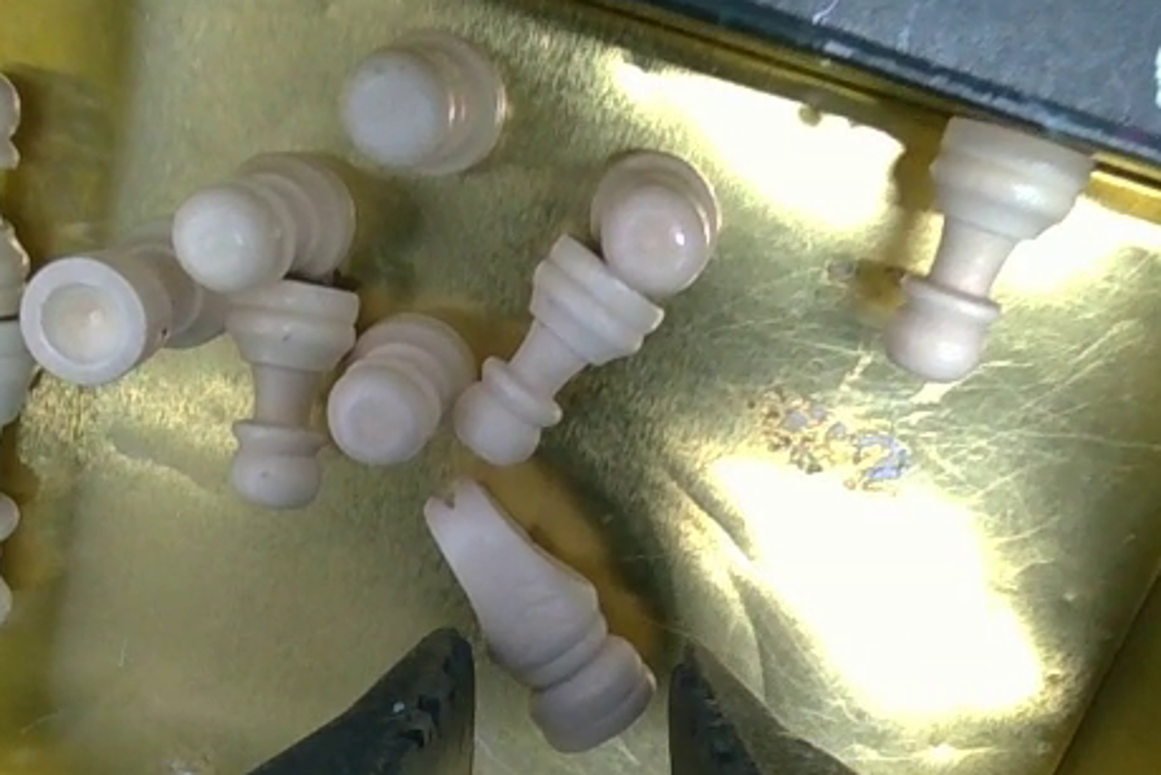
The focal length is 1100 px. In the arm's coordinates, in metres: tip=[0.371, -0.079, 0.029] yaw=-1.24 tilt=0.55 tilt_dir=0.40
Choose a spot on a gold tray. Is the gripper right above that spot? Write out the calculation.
Gold tray: at (1101, 549)
Spot straight below the gripper: (566, 662)
Gap right in the picture: about 0.073 m
Gap up in the picture: about 0.014 m
Picture right, in the arm's axes = (cos(yaw), sin(yaw)) = (cos(-1.24), sin(-1.24)) = (0.325, -0.946)
Picture up, in the arm's axes = (-sin(yaw), cos(yaw)) = (0.946, 0.325)
Move = gap right * picture right + gap up * picture up = 0.073 * (0.325, -0.946) + 0.014 * (0.946, 0.325) = (0.037, -0.065) m
New position = tip + move = (0.371, -0.079) + (0.037, -0.065) = (0.408, -0.144) m
Length of the move = sqrt(0.037^2 + (-0.065)^2) = 0.075 m
Lined up (within 0.02 m)? 0.075 >= 0.02, so no
